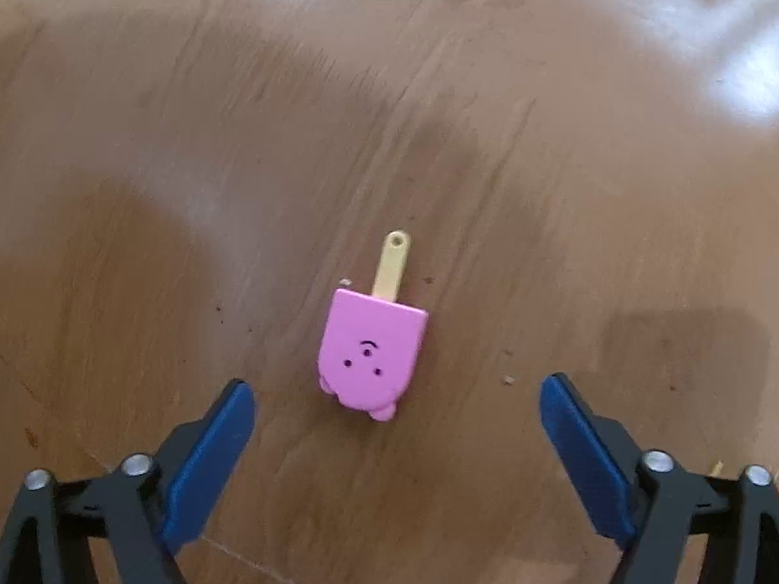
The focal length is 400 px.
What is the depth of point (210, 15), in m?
0.166
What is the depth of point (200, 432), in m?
0.086
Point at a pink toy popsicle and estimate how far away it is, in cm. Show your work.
Location: (372, 336)
Endpoints: (351, 407), (402, 231)
Size in the image = √((402 - 351)² + (407 - 231)²) = 183 px
Real size ≈ 6.7 cm
Distance = focal length × real size / size in the image = 400 × 6.7 / 183 = 14.6 cm
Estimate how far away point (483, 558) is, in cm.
14.3
